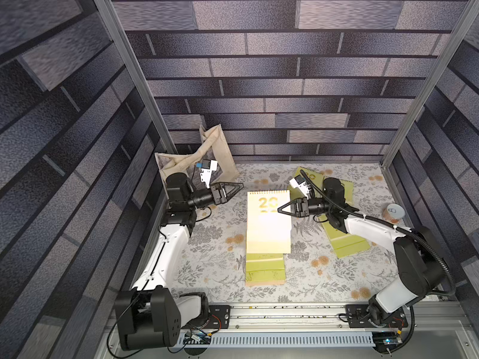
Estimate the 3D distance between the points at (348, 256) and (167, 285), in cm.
70.5
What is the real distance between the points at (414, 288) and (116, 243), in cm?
92.6
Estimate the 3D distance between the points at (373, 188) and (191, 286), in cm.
96.1
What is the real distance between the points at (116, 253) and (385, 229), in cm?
88.7
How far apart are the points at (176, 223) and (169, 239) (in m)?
0.057
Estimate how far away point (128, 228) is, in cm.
85.0
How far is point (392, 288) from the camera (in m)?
0.576
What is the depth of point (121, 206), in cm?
80.8
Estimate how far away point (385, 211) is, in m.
1.003
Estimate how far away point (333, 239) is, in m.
0.933
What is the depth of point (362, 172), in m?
1.189
